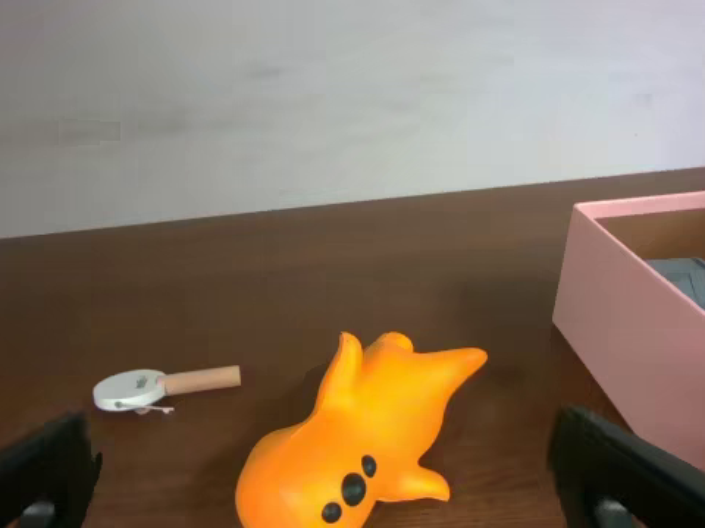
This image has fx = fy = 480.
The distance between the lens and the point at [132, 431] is 0.313 meters.
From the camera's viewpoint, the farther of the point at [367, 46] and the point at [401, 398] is the point at [367, 46].
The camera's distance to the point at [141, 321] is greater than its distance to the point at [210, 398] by 0.086 meters.
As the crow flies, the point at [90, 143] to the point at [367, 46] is 0.347 meters.
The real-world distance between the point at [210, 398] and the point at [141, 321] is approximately 0.132 meters.
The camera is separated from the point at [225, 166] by 0.584 meters.
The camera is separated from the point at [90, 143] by 0.555 meters.
